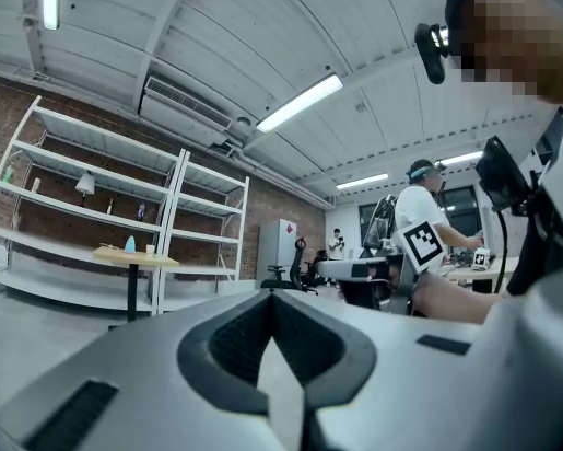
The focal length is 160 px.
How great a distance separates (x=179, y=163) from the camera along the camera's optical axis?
1.64 meters

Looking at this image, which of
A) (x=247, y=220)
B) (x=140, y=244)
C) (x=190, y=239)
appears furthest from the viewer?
(x=247, y=220)

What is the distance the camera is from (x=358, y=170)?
3189 millimetres

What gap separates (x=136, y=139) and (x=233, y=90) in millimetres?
1588

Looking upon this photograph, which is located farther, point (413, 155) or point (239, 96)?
point (413, 155)

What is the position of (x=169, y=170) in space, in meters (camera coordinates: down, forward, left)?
(-0.740, 1.918, 1.538)

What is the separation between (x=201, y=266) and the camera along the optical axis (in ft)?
6.95

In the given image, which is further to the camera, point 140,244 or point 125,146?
point 140,244

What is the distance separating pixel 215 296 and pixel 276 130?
105.07 inches

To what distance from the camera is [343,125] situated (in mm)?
2255

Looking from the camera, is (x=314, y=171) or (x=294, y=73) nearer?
(x=294, y=73)

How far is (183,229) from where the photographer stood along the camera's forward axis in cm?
222.4

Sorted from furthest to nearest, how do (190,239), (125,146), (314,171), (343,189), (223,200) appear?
(343,189)
(314,171)
(223,200)
(190,239)
(125,146)

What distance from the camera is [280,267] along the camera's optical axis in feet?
8.88

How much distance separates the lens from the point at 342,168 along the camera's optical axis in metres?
3.39

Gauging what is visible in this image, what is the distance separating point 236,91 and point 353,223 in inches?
181.57

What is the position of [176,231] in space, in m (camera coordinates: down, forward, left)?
(0.083, 1.608, 1.137)

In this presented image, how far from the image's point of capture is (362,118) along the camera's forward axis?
2078 millimetres

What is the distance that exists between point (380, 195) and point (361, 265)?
5182mm

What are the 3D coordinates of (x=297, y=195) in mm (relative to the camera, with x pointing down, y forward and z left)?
(-802, 4351, -443)

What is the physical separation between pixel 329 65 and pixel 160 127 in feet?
7.95

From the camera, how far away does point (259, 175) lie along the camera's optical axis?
3303 mm

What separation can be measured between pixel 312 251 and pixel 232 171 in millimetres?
3083
